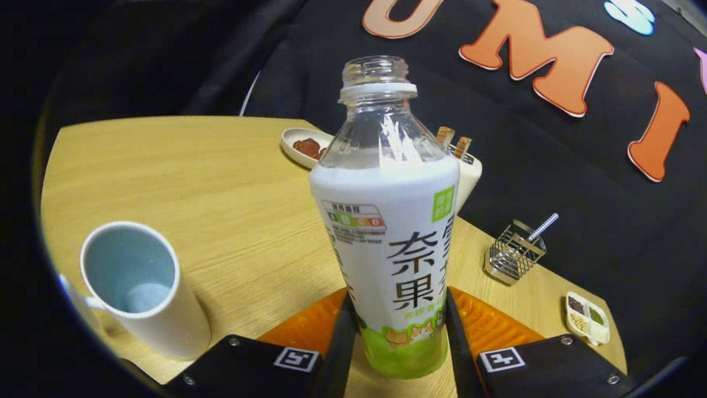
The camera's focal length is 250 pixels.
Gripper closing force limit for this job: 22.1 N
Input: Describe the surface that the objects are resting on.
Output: A light wooden tabletop
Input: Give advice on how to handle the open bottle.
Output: Keep it upright and grip it gently, since it has no cap and could spill.
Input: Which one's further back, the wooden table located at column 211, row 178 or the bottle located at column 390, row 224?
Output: The wooden table
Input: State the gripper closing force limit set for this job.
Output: 22.1 N
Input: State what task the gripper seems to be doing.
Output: Grasping a bottle
